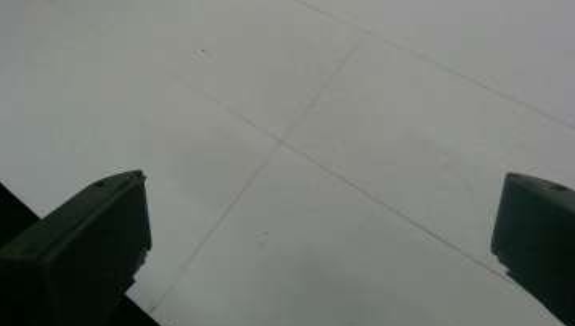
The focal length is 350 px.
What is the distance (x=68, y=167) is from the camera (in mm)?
199

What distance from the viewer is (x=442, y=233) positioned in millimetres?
170

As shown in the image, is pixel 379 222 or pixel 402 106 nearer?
pixel 379 222

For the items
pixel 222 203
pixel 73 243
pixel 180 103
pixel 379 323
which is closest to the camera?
pixel 73 243

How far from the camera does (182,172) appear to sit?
0.633ft

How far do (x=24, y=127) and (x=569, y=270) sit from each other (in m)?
0.26

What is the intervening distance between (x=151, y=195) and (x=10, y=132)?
104 millimetres

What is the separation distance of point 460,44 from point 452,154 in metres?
0.08

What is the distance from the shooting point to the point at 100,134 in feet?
0.68

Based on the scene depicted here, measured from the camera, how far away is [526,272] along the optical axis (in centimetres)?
8.2

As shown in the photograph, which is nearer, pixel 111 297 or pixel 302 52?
pixel 111 297

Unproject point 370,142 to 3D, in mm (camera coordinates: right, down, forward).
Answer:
(45, -11, 192)

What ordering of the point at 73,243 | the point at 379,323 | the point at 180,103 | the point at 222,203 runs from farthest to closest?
the point at 180,103, the point at 222,203, the point at 379,323, the point at 73,243

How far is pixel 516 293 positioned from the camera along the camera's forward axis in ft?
0.52

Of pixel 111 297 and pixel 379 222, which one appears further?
pixel 379 222

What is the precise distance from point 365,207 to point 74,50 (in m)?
0.21

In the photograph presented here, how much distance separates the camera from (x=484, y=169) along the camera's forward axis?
0.18 meters

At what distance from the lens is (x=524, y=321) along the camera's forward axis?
0.503 ft

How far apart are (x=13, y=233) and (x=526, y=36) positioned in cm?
31.5

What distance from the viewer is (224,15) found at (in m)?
0.23

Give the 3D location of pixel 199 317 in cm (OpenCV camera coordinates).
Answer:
(-4.1, 7.3, 16.4)

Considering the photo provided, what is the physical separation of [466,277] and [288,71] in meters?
0.15

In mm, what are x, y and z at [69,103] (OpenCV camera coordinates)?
(-136, -37, 216)
